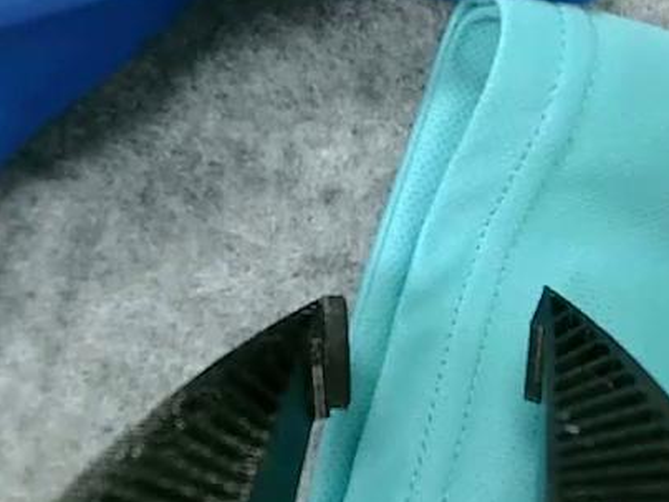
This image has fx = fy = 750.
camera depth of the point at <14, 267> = 14.4 centimeters.
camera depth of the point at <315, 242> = 14.6 centimeters.
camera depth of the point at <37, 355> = 14.4 centimeters.
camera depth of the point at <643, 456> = 9.0 centimeters.
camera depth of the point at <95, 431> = 14.5 centimeters.
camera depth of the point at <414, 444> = 12.8 centimeters.
